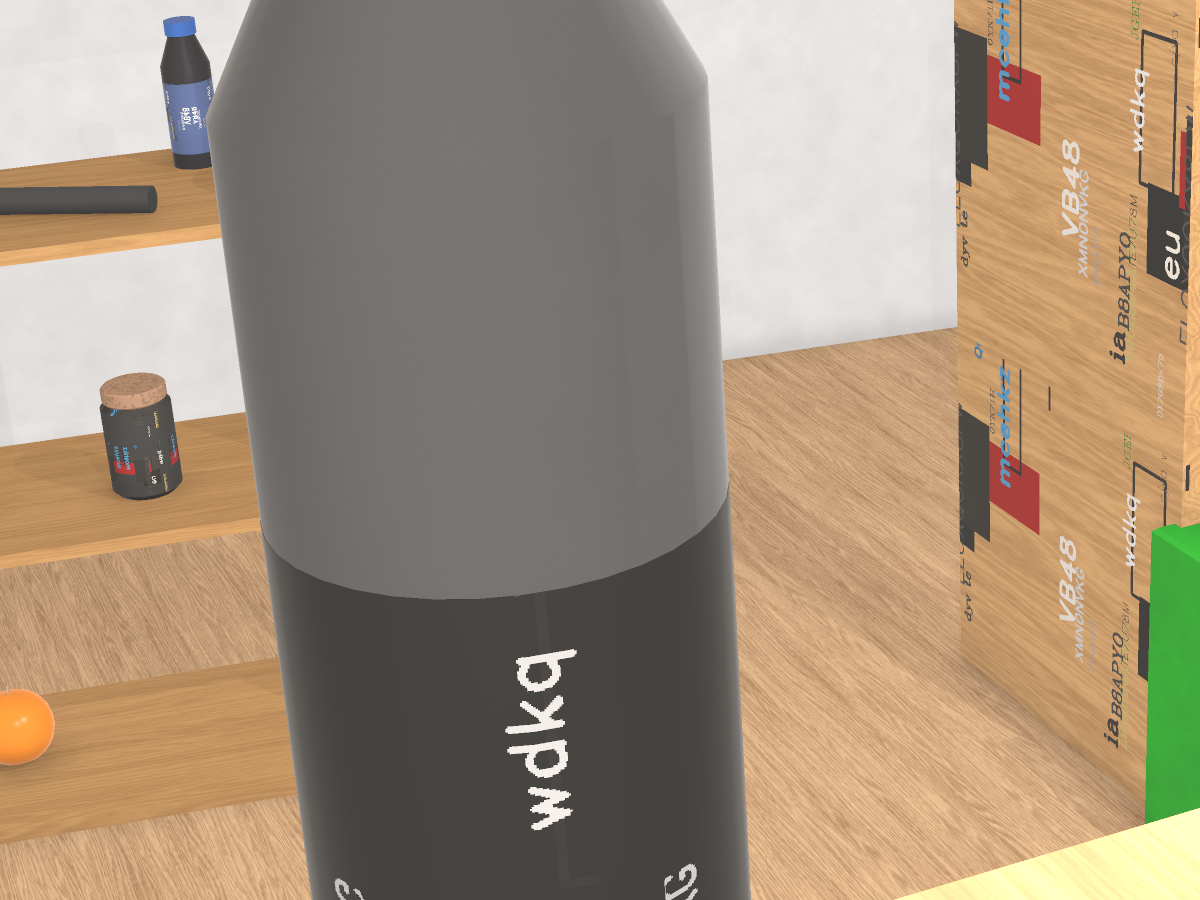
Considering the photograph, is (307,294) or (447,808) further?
(447,808)

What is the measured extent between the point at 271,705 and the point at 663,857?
83.93 inches

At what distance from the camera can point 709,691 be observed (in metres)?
0.447

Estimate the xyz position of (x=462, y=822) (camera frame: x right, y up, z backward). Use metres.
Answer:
(-0.025, -0.067, -0.434)

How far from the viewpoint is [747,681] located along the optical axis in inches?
100.21

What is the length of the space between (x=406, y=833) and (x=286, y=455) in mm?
73

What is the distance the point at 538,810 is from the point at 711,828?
41mm

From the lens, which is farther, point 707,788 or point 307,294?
point 707,788

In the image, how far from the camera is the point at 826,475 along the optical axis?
3.015m

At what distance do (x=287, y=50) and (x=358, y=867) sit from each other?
152mm

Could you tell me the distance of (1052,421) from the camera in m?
2.276

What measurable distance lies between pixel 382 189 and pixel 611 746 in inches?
4.36

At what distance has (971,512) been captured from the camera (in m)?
2.468

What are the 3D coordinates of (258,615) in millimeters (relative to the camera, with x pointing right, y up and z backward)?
(-389, -189, -2766)

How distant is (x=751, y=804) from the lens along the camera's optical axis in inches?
91.43

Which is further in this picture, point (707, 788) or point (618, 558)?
point (707, 788)

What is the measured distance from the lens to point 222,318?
10.573 ft

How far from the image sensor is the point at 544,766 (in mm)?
430

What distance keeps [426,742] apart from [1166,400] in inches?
68.40

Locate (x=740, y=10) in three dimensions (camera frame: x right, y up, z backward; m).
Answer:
(0.186, 0.582, -3.215)

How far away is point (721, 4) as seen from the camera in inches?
126.25
